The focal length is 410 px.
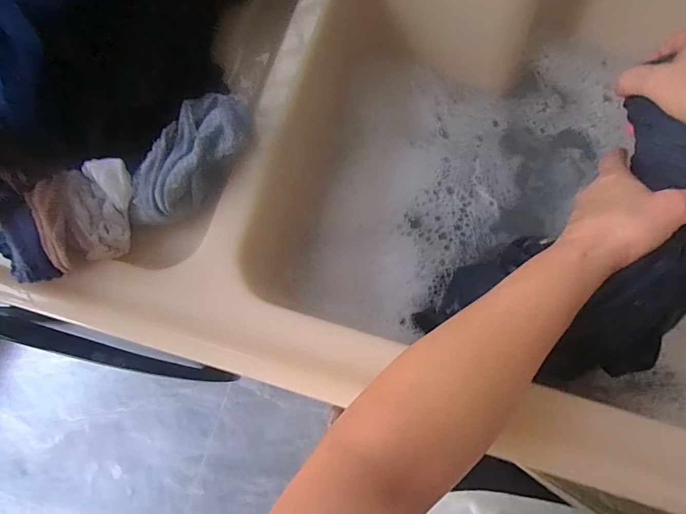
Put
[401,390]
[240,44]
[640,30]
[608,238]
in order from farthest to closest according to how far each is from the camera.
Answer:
[640,30]
[240,44]
[608,238]
[401,390]

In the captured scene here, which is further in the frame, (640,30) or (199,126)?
(640,30)

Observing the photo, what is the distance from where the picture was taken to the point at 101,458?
3.568 feet

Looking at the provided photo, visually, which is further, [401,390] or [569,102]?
[569,102]

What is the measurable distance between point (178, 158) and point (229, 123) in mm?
47

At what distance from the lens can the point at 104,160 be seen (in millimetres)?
295

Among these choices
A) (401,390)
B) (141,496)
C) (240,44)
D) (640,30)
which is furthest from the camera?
(141,496)

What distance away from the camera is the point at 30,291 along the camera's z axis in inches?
11.77

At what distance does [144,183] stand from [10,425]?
1.25 metres

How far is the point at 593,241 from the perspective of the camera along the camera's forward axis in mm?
268

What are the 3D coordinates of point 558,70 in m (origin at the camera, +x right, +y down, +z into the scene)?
(0.268, -0.233, 0.506)

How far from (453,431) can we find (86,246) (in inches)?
11.06

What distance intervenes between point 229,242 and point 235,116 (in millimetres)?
101

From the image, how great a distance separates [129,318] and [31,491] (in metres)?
1.19

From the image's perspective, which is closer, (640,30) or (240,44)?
(240,44)

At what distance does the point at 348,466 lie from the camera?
0.20 meters

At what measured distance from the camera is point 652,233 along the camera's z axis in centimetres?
26.5

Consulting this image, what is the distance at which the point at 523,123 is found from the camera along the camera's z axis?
0.48m

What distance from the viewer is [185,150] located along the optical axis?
0.31 m

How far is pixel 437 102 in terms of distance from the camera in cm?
48.0

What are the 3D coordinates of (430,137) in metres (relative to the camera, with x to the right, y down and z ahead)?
(0.102, -0.139, 0.474)

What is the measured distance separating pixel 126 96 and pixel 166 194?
10.9 centimetres

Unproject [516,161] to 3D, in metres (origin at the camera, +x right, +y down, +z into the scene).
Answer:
(0.199, -0.110, 0.467)
